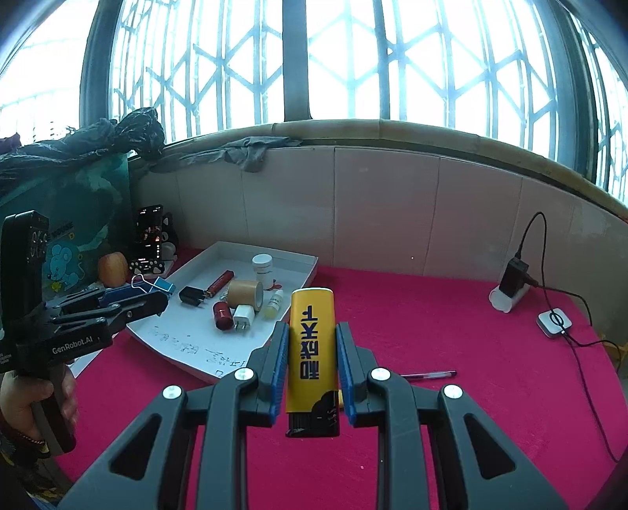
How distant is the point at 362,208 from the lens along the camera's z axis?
1.466ft

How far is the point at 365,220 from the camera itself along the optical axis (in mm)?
457

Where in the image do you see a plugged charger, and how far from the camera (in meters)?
(514, 275), 0.323 meters

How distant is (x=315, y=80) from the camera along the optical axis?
1.681ft

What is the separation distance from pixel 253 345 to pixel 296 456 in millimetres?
175

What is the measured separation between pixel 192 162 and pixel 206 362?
1.398 ft

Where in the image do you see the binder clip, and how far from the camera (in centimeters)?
[159, 285], 18.7 centimeters

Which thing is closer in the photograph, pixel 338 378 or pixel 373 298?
pixel 338 378

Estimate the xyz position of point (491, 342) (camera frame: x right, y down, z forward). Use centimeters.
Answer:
(28.8, 12.5, 29.5)

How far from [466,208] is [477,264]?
0.420 ft

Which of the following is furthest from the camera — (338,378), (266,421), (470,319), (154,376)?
(470,319)

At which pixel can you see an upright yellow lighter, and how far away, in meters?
[312, 353], 0.106 meters

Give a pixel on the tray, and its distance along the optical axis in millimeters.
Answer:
[184, 341], 326 millimeters

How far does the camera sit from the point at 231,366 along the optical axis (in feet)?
0.970

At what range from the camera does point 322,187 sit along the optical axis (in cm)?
44.6

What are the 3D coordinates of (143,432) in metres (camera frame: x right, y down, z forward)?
(-0.049, 0.049, 0.045)

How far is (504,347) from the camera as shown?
0.280m

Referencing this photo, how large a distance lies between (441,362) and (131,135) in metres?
0.754

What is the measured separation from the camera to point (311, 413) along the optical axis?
3.53 inches

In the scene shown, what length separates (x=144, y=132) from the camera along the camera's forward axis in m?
0.419

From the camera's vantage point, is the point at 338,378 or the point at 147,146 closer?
the point at 338,378
